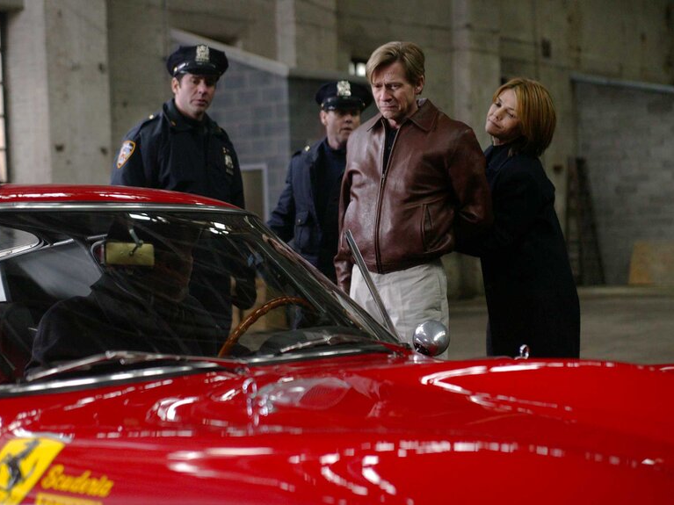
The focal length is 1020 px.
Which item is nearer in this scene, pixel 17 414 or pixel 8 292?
pixel 17 414

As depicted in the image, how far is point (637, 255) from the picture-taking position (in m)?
17.7

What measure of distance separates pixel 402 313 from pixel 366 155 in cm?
58

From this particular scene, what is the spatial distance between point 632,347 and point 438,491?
778 cm

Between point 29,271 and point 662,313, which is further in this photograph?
point 662,313

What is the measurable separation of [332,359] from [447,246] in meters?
1.44

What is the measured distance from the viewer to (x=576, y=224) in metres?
17.6

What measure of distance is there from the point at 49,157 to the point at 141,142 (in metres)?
6.02

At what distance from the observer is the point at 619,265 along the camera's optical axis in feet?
59.2

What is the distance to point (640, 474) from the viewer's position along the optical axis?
52.5 inches

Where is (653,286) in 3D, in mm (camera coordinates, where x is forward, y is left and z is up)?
(16833, -5250, -569)

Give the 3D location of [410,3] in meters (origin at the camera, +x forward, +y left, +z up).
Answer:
(14.78, -1.07, 3.61)

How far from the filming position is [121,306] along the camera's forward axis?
2149mm

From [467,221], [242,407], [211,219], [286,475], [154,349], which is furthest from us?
[467,221]

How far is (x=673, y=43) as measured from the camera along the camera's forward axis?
2101 cm

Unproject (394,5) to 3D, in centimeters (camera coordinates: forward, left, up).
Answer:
(1449, -83, 352)

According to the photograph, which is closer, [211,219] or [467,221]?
[211,219]

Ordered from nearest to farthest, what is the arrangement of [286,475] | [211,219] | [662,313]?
1. [286,475]
2. [211,219]
3. [662,313]

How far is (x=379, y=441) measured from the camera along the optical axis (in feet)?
4.50

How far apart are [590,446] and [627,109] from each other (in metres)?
17.1

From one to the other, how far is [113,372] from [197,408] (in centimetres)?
27

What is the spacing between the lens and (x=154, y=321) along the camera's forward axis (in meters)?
2.13

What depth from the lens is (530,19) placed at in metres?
17.2
